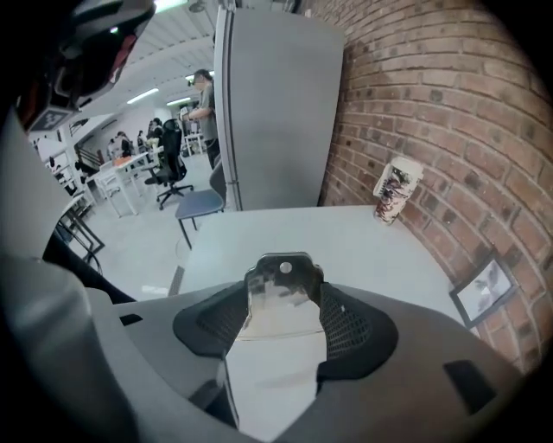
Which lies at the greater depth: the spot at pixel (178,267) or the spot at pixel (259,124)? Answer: the spot at pixel (259,124)
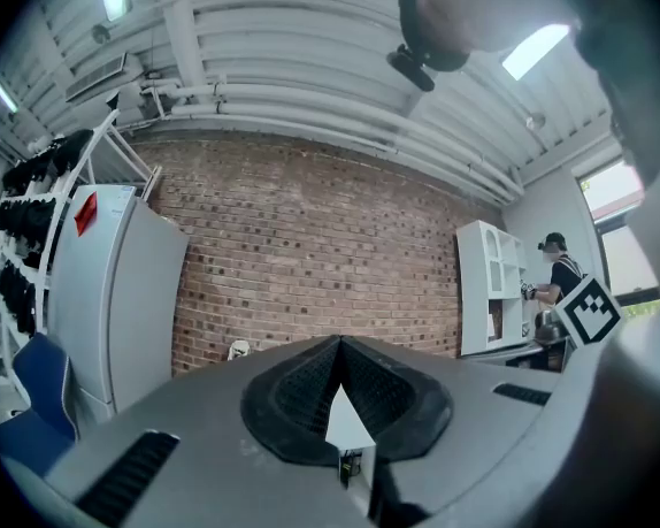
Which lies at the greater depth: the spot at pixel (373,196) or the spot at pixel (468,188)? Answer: the spot at pixel (468,188)
